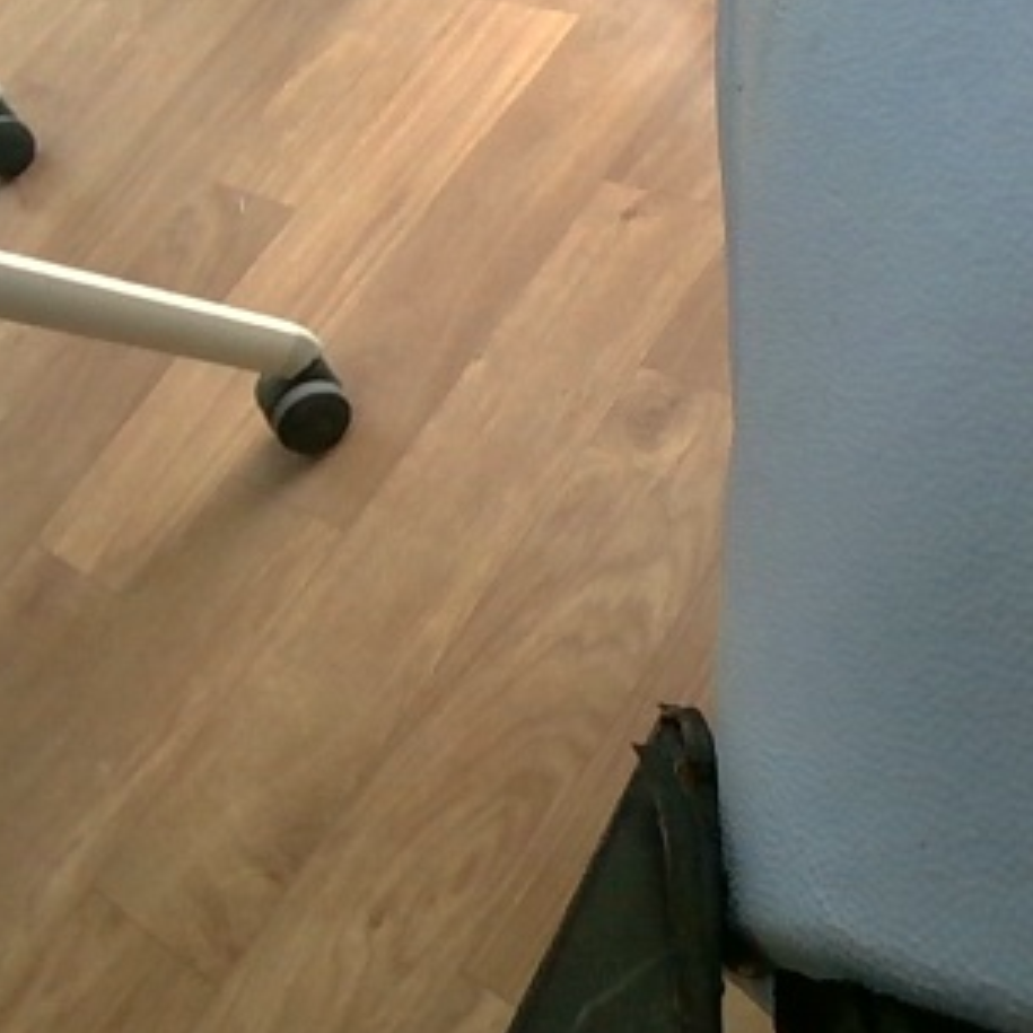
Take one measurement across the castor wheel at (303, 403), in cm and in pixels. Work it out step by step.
Real span ~ 5.1 cm
Edge pixels: (290, 376), (327, 449)
Apparent span = sqrt((327 - 290)**2 + (449 - 376)**2) = 82 px
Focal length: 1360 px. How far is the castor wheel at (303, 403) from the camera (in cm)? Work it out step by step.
Depth = focal length * real span / apparent span = 1360 * 5.1 / 82 = 84.6 cm
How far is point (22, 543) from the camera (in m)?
0.909
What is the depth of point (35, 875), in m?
0.759
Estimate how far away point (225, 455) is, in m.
0.889
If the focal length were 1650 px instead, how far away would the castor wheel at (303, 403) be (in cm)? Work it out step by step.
Depth = focal length * real span / apparent span = 1650 * 5.1 / 82 = 102.6 cm
